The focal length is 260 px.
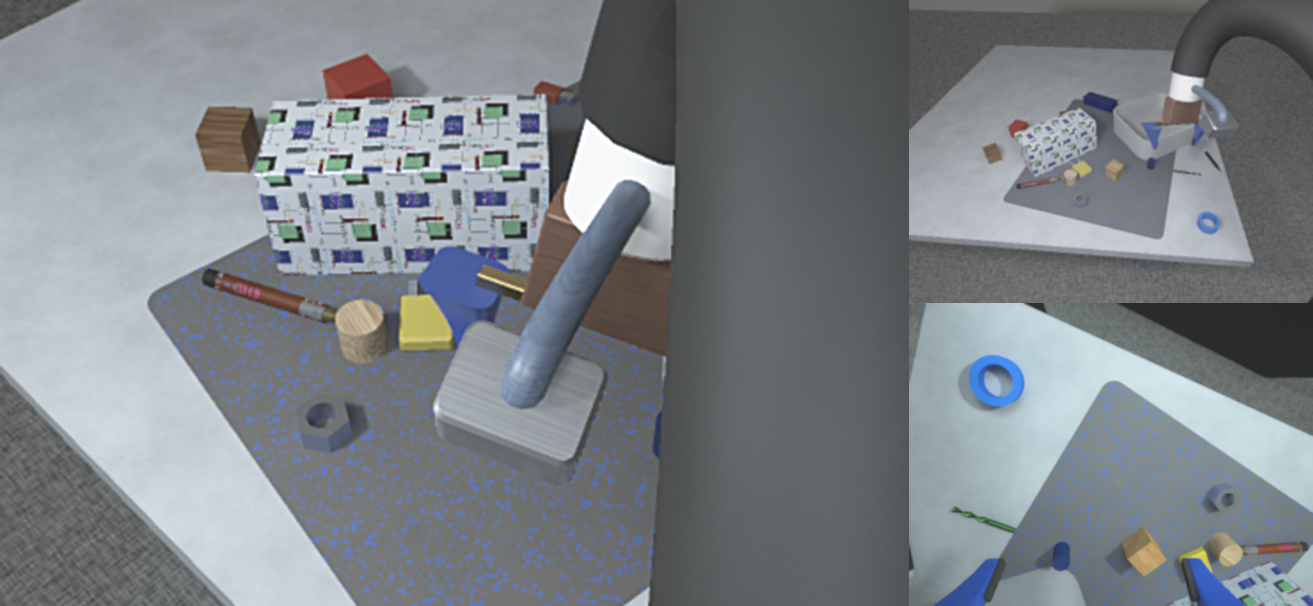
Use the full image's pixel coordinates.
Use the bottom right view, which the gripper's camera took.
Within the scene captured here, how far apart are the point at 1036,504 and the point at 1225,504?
0.798 ft

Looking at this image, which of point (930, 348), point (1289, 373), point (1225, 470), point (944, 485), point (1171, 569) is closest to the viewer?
point (930, 348)

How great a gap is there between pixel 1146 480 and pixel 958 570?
0.260 m

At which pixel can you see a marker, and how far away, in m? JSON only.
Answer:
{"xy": [1274, 548], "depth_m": 0.374}

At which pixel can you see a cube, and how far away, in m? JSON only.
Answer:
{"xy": [1143, 551], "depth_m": 0.312}

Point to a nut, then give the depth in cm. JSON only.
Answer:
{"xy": [1228, 500], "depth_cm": 34.5}

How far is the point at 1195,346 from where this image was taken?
1138mm

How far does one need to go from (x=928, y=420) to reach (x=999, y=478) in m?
0.093

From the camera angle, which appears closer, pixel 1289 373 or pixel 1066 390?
pixel 1066 390

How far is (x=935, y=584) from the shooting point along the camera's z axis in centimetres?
32.2

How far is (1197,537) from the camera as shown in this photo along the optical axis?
0.363m

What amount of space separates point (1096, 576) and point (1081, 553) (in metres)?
0.045

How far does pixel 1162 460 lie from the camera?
32.1cm

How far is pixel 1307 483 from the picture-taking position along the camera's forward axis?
1.200 feet

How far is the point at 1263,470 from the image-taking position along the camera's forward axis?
349 millimetres

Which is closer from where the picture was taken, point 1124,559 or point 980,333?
point 980,333

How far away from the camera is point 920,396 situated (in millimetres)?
262

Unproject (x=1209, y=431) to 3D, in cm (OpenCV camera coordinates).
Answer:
(12.2, -2.8, 32.1)

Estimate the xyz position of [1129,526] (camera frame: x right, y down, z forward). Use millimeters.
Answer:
(23, 95, 341)

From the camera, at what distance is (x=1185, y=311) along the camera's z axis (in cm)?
86.0

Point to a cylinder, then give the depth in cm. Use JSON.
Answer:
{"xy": [1061, 556], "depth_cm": 30.5}
